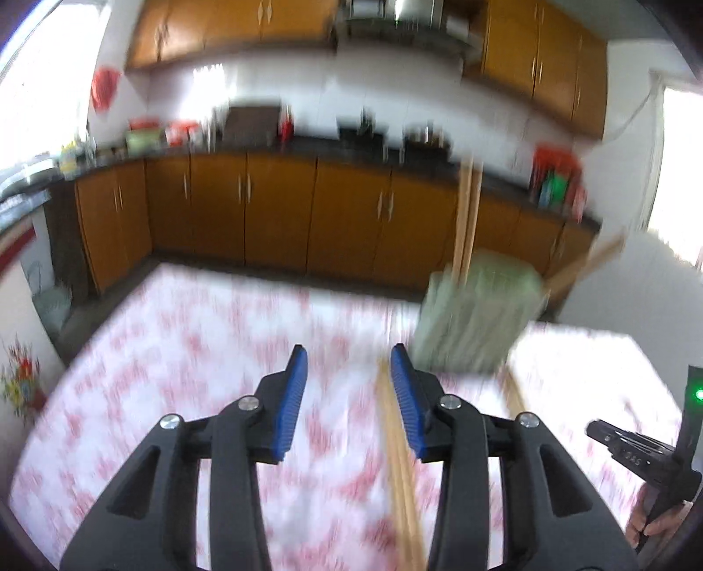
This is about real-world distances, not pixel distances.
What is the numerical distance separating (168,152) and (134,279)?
81.3 cm

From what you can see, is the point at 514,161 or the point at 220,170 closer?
the point at 220,170

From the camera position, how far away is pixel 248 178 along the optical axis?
4.177 ft

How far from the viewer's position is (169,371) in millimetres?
248

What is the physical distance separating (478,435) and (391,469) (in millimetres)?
195

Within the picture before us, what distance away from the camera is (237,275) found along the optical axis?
1.564 metres

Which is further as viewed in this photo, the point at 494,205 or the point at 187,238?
the point at 187,238

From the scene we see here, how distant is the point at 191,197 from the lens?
132.4cm

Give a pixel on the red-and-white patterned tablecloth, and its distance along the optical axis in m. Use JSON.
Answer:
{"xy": [198, 395], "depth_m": 0.235}

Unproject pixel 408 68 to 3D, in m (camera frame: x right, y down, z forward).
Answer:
(0.397, -1.479, 1.352)

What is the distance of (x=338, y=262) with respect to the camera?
1.515 m

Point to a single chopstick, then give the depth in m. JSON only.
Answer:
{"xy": [514, 395], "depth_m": 0.298}

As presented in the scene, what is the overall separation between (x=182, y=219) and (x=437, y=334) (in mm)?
1657

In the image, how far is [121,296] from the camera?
1154 mm

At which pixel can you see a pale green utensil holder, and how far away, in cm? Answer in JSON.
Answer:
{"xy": [475, 316], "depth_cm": 25.2}

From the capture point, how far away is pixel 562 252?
1.373 meters

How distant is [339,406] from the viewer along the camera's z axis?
0.264m

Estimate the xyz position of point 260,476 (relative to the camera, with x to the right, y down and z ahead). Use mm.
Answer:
(-77, 164, 182)

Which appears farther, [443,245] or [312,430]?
[443,245]

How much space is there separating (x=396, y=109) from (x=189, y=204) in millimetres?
1460
